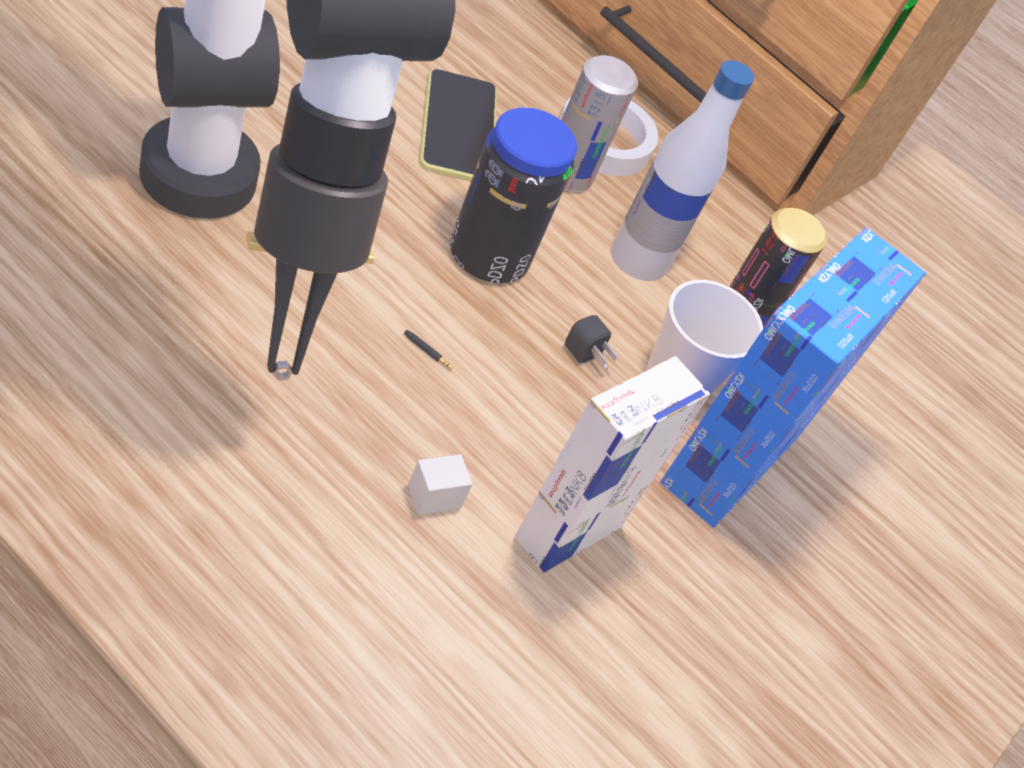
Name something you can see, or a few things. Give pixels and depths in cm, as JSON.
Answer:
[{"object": "bottle", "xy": [680, 180], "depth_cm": 117.7}, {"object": "plug", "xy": [426, 348], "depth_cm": 113.6}]

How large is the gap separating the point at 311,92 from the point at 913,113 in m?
0.787

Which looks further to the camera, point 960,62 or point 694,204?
point 960,62

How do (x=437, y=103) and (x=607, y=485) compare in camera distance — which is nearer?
(x=607, y=485)

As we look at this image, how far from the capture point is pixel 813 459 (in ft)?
3.923

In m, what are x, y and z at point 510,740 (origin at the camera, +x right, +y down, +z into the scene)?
(-0.001, 0.252, 0.945)

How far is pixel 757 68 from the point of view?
1323 mm

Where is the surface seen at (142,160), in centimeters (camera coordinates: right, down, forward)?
(-31.6, -19.1, 114.4)

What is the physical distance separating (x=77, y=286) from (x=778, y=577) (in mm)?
618

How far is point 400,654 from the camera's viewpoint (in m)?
0.961

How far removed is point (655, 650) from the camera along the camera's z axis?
102.5cm

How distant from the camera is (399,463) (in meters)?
1.063

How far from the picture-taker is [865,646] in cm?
108.6

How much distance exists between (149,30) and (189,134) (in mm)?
236

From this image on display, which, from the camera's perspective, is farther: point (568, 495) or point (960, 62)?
point (960, 62)

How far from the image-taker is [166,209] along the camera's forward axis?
1155 millimetres

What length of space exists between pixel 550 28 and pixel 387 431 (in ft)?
1.987

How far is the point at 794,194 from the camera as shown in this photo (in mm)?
1397
